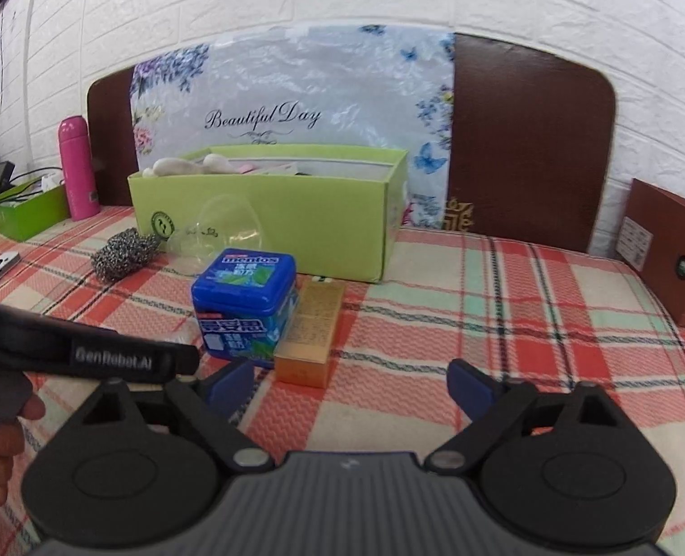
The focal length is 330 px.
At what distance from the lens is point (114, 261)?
0.890ft

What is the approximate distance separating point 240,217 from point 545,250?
32.6 cm

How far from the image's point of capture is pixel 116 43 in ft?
1.273

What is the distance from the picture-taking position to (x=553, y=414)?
0.237 ft

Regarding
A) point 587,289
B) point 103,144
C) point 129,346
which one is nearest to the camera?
point 129,346

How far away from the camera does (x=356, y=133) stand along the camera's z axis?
14.66 inches

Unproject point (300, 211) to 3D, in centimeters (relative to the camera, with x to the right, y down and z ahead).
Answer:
(-3.4, -5.3, 26.3)

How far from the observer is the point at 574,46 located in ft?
0.848

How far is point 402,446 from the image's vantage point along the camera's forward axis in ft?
0.515

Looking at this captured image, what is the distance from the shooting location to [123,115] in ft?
1.425

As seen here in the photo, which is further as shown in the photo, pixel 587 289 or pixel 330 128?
pixel 330 128

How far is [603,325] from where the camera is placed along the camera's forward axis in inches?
8.88

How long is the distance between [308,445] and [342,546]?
0.432 feet

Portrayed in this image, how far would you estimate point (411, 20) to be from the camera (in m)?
0.307

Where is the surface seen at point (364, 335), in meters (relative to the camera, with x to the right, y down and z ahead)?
(0.016, 0.040, 0.233)

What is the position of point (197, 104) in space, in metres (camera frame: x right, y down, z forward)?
(-0.206, -0.245, 0.396)

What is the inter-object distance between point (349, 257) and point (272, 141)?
22.6 centimetres

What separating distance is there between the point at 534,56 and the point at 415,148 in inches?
7.52

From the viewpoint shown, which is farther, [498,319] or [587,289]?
[587,289]

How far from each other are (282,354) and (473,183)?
30.4 cm

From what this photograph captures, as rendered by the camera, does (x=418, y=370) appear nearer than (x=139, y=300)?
Yes

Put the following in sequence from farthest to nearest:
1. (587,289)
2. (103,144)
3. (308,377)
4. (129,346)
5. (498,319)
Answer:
(103,144)
(587,289)
(498,319)
(308,377)
(129,346)

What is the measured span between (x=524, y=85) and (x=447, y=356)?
1.029 ft
